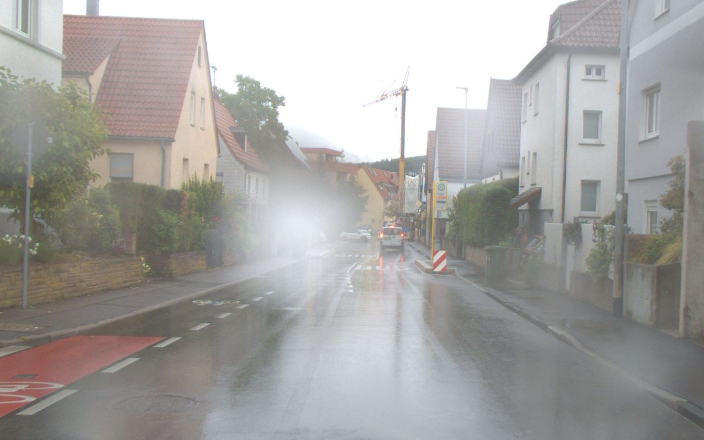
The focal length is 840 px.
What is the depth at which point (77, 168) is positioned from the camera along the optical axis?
17038 mm

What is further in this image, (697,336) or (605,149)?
(605,149)

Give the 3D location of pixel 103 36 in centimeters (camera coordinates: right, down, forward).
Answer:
(-1027, -721, 3573)

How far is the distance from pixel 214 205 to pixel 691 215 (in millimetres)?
23994

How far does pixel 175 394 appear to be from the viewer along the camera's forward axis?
7.74 metres

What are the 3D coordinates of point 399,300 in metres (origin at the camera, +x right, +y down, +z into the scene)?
(1.79, 2.87, 31.52)

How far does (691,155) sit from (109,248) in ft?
47.7

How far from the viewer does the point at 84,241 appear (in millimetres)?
21282

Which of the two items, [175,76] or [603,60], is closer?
[603,60]

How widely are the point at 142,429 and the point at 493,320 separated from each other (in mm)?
25804

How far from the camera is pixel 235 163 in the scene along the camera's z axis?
48.4 m

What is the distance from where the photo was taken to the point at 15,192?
15869 millimetres

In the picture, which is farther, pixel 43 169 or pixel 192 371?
pixel 43 169

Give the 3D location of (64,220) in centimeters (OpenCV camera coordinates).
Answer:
(-585, 0, 1762)

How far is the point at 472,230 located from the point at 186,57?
13.9m

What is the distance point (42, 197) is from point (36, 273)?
1784 millimetres

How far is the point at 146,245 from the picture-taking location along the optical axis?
25221mm

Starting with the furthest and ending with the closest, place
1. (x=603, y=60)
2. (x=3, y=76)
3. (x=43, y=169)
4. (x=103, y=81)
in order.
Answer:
(x=103, y=81) → (x=603, y=60) → (x=3, y=76) → (x=43, y=169)

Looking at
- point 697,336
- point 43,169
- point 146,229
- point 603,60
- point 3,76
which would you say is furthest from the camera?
point 603,60

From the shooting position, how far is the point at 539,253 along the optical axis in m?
22.7

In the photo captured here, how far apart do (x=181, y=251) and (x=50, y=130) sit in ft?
39.2

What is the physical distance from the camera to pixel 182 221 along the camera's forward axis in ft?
84.9

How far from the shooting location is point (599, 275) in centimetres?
1558
